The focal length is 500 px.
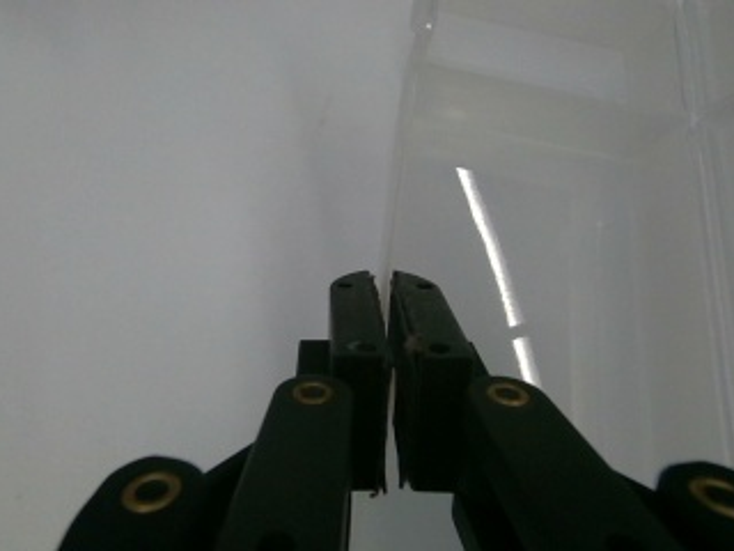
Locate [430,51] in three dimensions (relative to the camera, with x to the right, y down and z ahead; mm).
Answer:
(25, -89, 201)

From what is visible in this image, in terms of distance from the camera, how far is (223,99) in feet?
0.564

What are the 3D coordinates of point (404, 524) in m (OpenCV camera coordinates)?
(0.009, 0.061, 0.122)

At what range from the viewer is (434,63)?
7.82 inches

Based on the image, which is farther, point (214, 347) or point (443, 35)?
point (443, 35)

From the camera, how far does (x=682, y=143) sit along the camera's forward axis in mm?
210

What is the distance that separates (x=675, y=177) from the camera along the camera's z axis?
203 millimetres

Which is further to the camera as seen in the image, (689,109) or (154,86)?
(689,109)

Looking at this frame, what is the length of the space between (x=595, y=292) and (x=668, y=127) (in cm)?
8.9

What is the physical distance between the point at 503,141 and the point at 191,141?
11.3 centimetres

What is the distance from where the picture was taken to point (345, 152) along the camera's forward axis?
0.173 metres

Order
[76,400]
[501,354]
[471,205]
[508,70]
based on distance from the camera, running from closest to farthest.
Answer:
[76,400] → [501,354] → [471,205] → [508,70]

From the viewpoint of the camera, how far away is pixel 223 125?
168mm

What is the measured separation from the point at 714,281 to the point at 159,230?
193mm

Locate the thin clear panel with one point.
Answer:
[404,196]

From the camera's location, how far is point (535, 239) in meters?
0.177

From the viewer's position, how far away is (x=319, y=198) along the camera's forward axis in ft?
0.539

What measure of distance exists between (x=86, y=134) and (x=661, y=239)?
0.205 meters
